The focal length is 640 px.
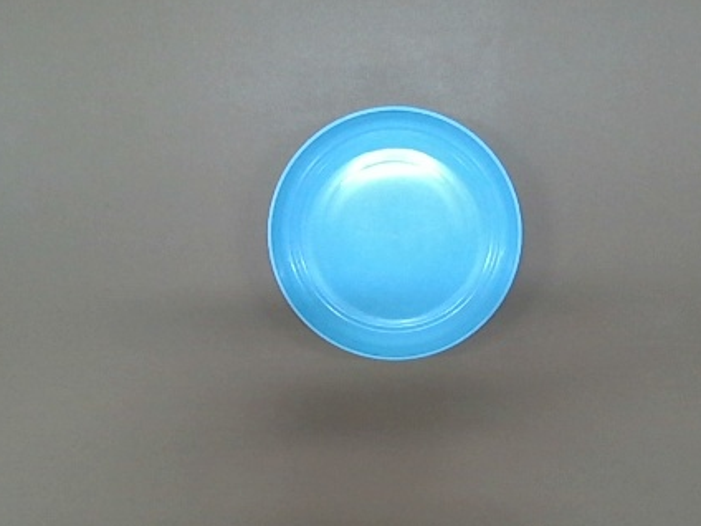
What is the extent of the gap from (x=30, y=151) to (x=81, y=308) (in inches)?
5.25

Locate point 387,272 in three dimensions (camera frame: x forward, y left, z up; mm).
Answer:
(524, -31, -8)

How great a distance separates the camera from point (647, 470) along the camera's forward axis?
1.762 feet

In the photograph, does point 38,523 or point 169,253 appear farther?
point 38,523

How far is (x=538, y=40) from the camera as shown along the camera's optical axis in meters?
0.497

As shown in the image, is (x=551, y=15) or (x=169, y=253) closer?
(x=551, y=15)

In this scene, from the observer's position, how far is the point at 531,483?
54.5cm

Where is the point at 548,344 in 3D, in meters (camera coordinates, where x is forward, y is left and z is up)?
(0.529, -0.166, -0.069)

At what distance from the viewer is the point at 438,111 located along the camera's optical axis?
0.510m

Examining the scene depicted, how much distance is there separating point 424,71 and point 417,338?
210 millimetres

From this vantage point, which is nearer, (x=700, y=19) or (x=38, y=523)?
(x=700, y=19)

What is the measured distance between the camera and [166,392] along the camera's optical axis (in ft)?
1.820

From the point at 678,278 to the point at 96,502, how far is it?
542 millimetres

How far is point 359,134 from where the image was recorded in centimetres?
50.6

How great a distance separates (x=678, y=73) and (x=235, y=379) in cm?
43.4

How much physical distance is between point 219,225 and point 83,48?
0.561 feet

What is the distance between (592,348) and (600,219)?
108mm

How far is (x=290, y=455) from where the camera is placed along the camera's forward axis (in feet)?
1.821

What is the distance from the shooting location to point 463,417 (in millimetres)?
541

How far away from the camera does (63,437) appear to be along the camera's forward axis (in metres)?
0.567

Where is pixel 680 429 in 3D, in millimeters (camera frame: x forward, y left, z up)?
(531, -285, -144)
